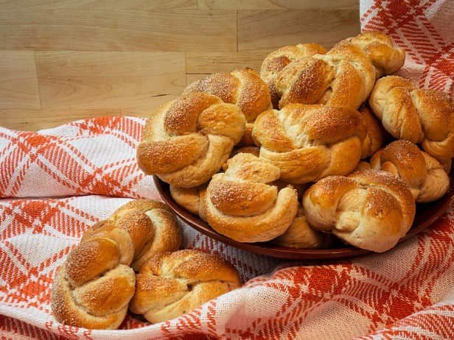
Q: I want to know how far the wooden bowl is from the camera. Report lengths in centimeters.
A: 76.5 cm.
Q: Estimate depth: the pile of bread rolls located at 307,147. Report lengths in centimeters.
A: 75.1 cm.
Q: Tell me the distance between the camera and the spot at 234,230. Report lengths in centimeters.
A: 72.9 cm.
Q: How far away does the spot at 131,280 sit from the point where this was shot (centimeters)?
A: 75.0 cm.
